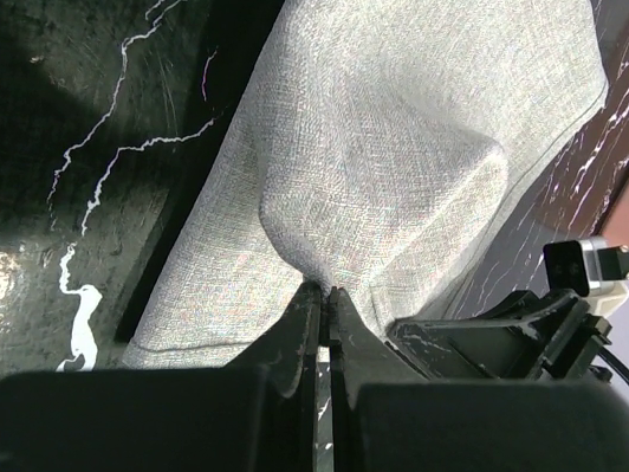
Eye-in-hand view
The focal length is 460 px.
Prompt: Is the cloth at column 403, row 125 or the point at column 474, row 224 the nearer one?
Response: the cloth at column 403, row 125

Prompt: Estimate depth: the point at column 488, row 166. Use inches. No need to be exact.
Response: approximately 7 in

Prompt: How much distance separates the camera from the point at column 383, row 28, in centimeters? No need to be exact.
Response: approximately 18 cm

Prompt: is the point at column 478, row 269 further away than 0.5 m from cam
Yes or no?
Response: no

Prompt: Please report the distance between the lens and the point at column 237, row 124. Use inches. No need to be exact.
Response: approximately 6 in

